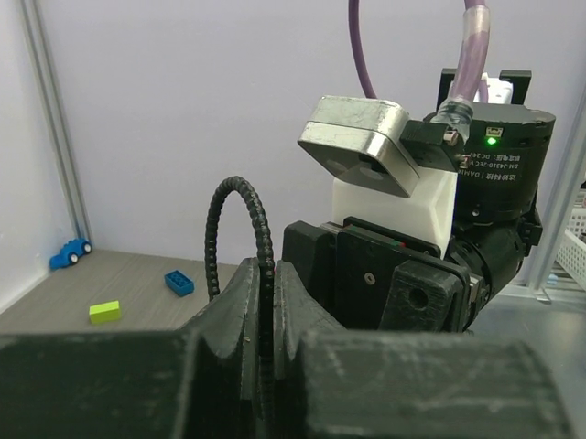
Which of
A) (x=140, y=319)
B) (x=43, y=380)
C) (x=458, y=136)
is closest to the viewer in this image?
(x=43, y=380)

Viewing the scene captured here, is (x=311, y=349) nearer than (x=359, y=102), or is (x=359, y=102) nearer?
(x=311, y=349)

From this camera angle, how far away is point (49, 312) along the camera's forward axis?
2.346ft

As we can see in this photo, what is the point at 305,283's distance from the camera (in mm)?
187

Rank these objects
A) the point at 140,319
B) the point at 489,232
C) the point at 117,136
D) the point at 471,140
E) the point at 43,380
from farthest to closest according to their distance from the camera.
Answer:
the point at 117,136
the point at 140,319
the point at 489,232
the point at 471,140
the point at 43,380

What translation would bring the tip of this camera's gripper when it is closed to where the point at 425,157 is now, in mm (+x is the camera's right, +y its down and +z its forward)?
(61, -42, 3)

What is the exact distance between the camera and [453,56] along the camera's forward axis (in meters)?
0.674

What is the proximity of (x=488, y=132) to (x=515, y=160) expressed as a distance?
0.019m

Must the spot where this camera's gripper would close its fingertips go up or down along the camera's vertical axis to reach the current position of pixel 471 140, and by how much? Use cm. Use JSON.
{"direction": "up", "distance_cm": 5.9}

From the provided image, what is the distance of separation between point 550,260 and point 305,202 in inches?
19.28

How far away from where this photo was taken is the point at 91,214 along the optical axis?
928 mm

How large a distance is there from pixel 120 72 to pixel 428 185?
78.4 centimetres

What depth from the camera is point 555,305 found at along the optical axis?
2.530 ft

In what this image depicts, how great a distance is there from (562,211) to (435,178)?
743 mm

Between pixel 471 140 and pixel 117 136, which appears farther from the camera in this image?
pixel 117 136

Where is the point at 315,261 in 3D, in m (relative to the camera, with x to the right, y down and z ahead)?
(0.010, 0.019, 0.184)

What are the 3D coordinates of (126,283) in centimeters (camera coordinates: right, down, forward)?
(-34.7, 13.3, 80.6)

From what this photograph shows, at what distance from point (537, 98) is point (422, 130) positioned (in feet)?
2.262

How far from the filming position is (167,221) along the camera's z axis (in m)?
0.899

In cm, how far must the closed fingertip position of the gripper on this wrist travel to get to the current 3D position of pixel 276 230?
71.4

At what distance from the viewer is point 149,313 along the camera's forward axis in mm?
720

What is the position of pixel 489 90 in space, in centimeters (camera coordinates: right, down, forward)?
(20.7, -13.7, 42.7)

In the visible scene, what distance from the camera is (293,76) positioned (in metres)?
0.727

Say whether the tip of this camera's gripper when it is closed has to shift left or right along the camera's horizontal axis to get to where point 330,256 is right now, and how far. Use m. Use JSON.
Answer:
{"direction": "right", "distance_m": 0.029}

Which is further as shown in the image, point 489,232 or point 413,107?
point 413,107

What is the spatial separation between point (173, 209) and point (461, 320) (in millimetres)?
806

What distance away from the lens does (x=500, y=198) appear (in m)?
0.210
